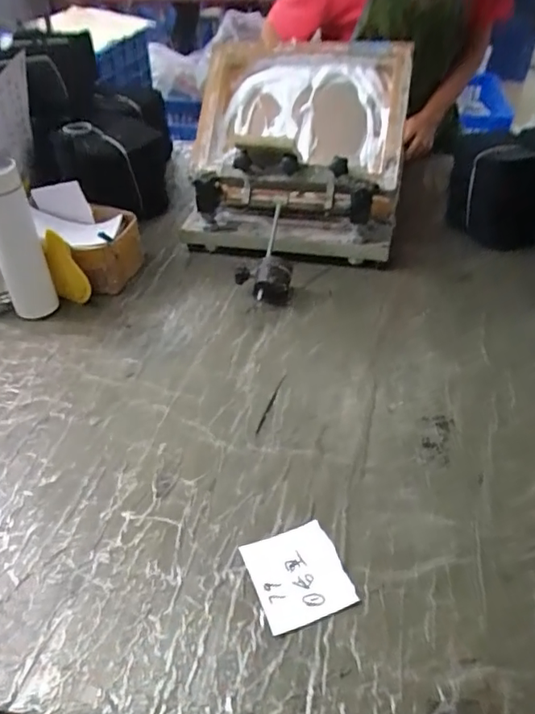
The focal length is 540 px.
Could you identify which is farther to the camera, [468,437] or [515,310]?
[515,310]

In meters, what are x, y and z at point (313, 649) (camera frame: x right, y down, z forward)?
(0.038, 0.246, 0.451)

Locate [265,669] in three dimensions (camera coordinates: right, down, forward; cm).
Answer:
(-0.2, 25.7, 44.1)

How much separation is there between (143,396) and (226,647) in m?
0.333

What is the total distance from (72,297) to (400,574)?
64.0cm

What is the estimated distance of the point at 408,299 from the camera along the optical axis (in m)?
0.841

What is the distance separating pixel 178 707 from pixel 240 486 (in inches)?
8.46

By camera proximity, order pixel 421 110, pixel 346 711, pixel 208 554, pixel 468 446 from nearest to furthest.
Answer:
pixel 346 711
pixel 208 554
pixel 468 446
pixel 421 110

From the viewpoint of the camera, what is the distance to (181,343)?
783 mm

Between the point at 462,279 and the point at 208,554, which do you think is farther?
the point at 462,279

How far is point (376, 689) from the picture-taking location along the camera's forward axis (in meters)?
0.427

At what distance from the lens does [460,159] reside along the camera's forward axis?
940 millimetres

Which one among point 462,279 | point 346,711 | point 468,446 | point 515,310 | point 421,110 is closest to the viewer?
point 346,711

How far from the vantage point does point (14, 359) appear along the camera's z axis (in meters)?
0.753

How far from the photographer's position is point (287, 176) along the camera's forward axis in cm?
86.8

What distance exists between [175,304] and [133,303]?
6.8 centimetres

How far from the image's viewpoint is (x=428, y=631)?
0.460 m

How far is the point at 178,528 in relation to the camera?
0.546 meters

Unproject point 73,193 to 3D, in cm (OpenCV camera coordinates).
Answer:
(-32.2, -27.1, 89.0)

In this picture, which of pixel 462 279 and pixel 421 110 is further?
pixel 421 110

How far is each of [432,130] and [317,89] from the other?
1.302 feet

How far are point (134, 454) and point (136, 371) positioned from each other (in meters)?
0.147

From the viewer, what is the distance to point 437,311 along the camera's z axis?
31.51 inches
